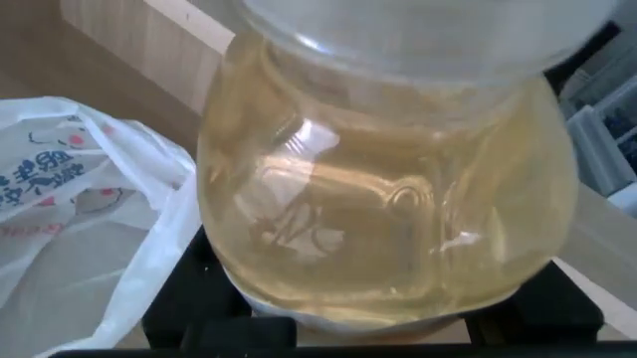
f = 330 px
(1) From this vantage point, how far off is the surface at x=156, y=255?
Solution: Maybe 33.6 cm.
(2) Is the surface at x=107, y=111 or is the surface at x=151, y=281 the farther one from the camera?
Solution: The surface at x=107, y=111 is deeper.
(3) Compute the depth of the surface at x=163, y=157 in camera coordinates.
Solution: Maybe 41.1 cm.
(4) What's the distance from my viewpoint to the surface at x=191, y=122?
Solution: Looks like 45.8 cm.
(5) What is the distance between the surface at x=163, y=157 and the surface at x=191, y=122, measured point to point?
Solution: About 7.3 cm apart.
(6) Work out how far the surface at x=146, y=256 is from the camera's viewpoint.
Solution: The camera is 32.2 cm from the surface at x=146, y=256.
